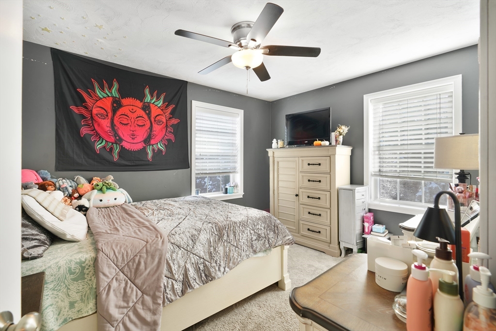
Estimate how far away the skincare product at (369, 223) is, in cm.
284.5
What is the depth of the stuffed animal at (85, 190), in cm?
220.0
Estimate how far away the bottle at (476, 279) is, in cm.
60.3
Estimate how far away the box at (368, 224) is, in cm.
284.5
